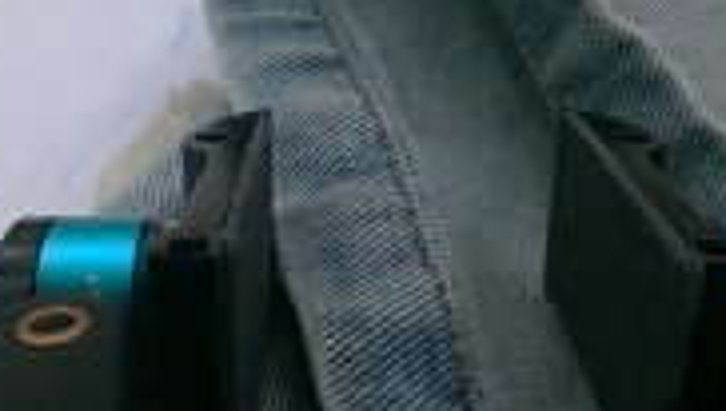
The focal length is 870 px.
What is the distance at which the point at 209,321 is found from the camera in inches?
3.26

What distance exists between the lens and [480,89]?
0.163 meters

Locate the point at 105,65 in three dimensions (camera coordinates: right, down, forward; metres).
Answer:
(-0.058, -0.032, 0.194)

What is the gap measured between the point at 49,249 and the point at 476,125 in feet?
0.307

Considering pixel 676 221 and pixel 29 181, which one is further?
pixel 29 181

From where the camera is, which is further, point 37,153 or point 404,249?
point 37,153

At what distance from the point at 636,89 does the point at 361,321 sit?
5.2cm

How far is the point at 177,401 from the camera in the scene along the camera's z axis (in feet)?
0.279

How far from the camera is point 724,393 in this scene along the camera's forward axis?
0.267ft

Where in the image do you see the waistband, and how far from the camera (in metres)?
[372, 73], 0.161 metres

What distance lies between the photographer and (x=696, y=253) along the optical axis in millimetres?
79

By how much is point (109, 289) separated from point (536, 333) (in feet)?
0.223

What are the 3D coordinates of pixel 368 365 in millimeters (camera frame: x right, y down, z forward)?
(1, 21, 114)

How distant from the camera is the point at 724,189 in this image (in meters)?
0.112

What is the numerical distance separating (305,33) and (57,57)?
0.065 m

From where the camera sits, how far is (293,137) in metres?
0.148

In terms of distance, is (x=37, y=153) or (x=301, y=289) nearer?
(x=301, y=289)

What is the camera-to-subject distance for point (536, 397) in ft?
0.388
